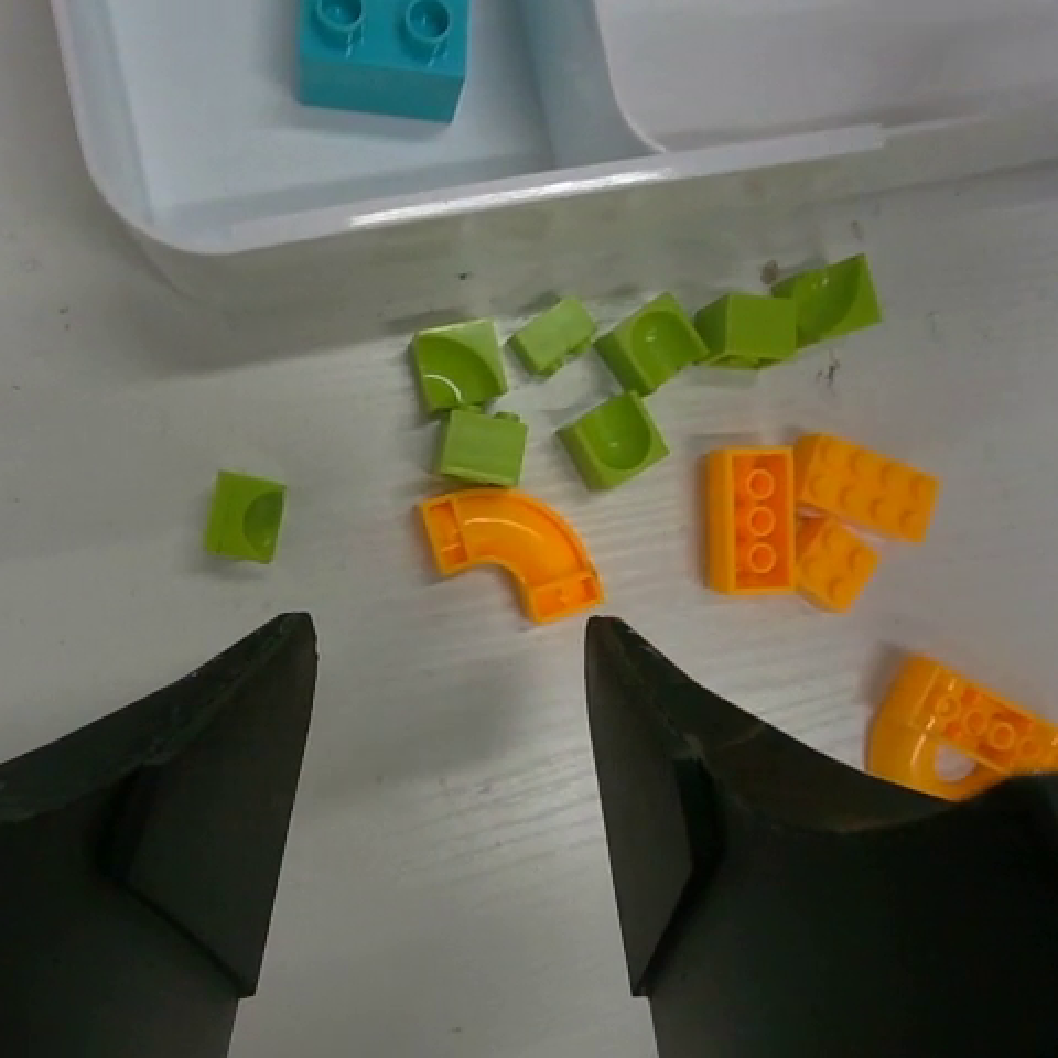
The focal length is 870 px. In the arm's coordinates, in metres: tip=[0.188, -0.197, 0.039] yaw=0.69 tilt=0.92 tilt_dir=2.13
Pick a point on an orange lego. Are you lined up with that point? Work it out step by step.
Orange lego: pixel (477, 527)
Where the gripper would land if lowered vertically: (438, 620)
Error right in the picture ≈ 0.008 m
Error up in the picture ≈ 0.019 m
Picture right, in the arm's axes = (cos(yaw), sin(yaw)) = (cos(0.69), sin(0.69)) = (0.771, 0.637)
Picture up, in the arm's axes = (-sin(yaw), cos(yaw)) = (-0.637, 0.771)
Move = error right · picture right + error up · picture up = 0.008 · (0.771, 0.637) + 0.019 · (-0.637, 0.771) = (-0.006, 0.020) m
Goal = tip + move = (0.188, -0.197) + (-0.006, 0.020) = (0.182, -0.177) m
Length of the move = √((-0.006)² + 0.020²) = 0.021 m
Lined up (within 0.02 m)? 0.021 ≥ 0.02, so no
